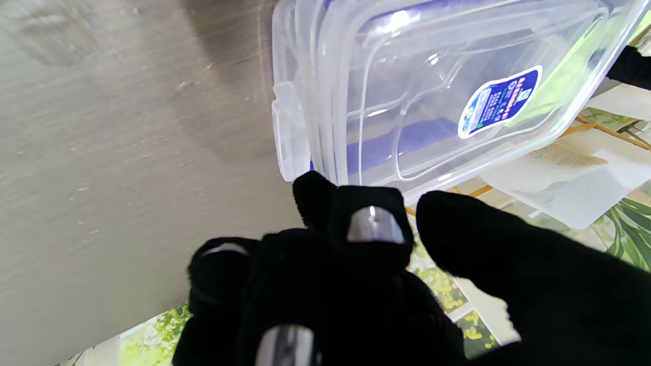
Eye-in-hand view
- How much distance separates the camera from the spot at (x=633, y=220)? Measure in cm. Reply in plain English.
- From the lens, the spot at (x=633, y=220) is about 43.9 cm away.
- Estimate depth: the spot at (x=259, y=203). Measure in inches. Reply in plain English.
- The spot at (x=259, y=203) sits 12.0 in from the camera.
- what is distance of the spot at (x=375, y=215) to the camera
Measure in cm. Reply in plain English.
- The spot at (x=375, y=215) lies at roughly 6.7 cm from the camera.
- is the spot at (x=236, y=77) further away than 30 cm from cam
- no
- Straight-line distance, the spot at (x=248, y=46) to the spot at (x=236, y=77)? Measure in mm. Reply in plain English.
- In the real scene, the spot at (x=248, y=46) and the spot at (x=236, y=77) are separated by 21 mm, point to point.
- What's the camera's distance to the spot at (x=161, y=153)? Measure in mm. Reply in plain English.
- The estimated depth of the spot at (x=161, y=153) from the camera is 187 mm.
